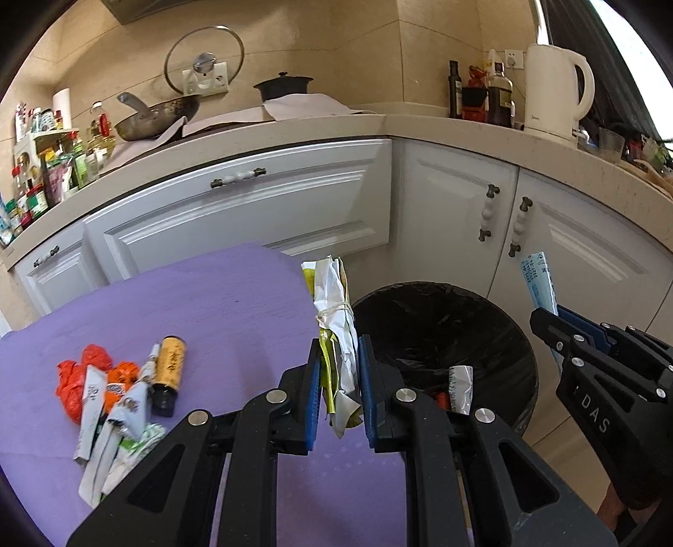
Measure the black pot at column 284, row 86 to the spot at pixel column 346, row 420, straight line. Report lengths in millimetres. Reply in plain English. I get 872 millimetres.
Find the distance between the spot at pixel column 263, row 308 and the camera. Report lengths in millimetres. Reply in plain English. Looks like 243 millimetres.
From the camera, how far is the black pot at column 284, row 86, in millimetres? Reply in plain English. About 620 millimetres from the camera.
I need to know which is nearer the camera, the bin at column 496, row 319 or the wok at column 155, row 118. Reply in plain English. It's the bin.
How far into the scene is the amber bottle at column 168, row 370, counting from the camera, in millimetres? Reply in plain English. That's 161 millimetres.
